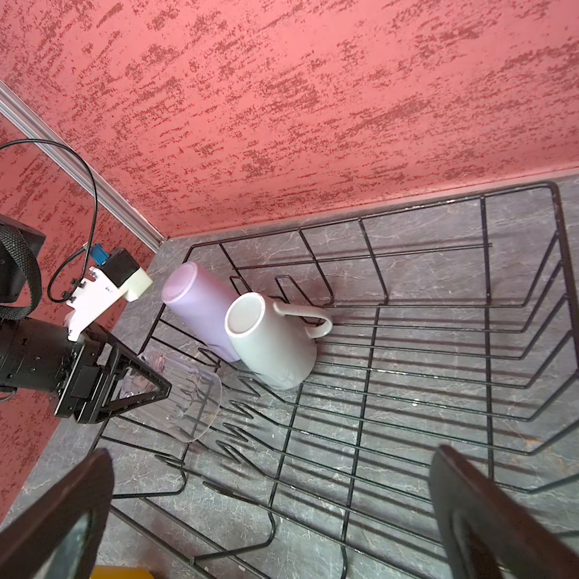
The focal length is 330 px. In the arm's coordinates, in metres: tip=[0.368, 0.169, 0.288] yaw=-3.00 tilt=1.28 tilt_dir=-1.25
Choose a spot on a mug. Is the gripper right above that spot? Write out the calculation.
Mug: pixel (270, 336)
Spot straight below the gripper: (442, 565)
Gap right in the picture ≈ -0.091 m
Gap up in the picture ≈ 0.170 m
Picture right, in the arm's axes = (cos(yaw), sin(yaw)) = (cos(-3.00), sin(-3.00)) = (-0.990, -0.141)
Picture up, in the arm's axes = (-sin(yaw), cos(yaw)) = (0.141, -0.990)
Move = gap right × picture right + gap up × picture up = -0.091 × (-0.990, -0.141) + 0.170 × (0.141, -0.990) = (0.114, -0.155) m
Target = tip + move = (0.368, 0.169) + (0.114, -0.155) = (0.482, 0.014) m
Length of the move = √(0.114² + (-0.155)²) = 0.192 m
Lined up (within 0.02 m)? 0.192 ≥ 0.02, so no
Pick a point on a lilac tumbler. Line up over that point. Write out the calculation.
Lilac tumbler: pixel (199, 298)
Spot straight below the gripper: (442, 565)
Gap right in the picture ≈ -0.172 m
Gap up in the picture ≈ 0.232 m
Picture right, in the arm's axes = (cos(yaw), sin(yaw)) = (cos(-3.00), sin(-3.00)) = (-0.990, -0.141)
Picture up, in the arm's axes = (-sin(yaw), cos(yaw)) = (0.141, -0.990)
Move = gap right × picture right + gap up × picture up = -0.172 × (-0.990, -0.141) + 0.232 × (0.141, -0.990) = (0.203, -0.205) m
Target = tip + move = (0.368, 0.169) + (0.203, -0.205) = (0.571, -0.036) m
Length of the move = √(0.203² + (-0.205)²) = 0.289 m
Lined up to begin with (within 0.02 m)? 0.289 ≥ 0.02, so no
